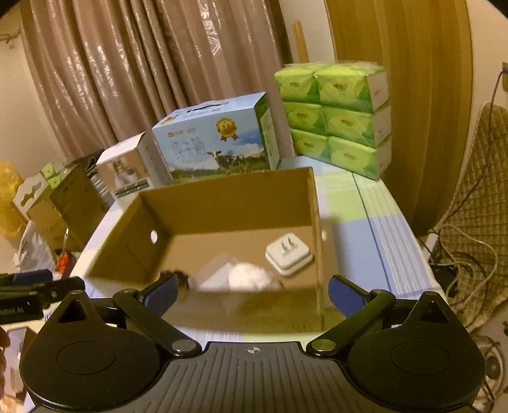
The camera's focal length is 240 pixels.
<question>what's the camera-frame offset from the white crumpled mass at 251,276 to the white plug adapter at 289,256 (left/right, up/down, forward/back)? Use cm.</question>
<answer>Right 5.8 cm, up 2.3 cm and forward 3.4 cm.</answer>
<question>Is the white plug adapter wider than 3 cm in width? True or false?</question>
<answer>True.</answer>
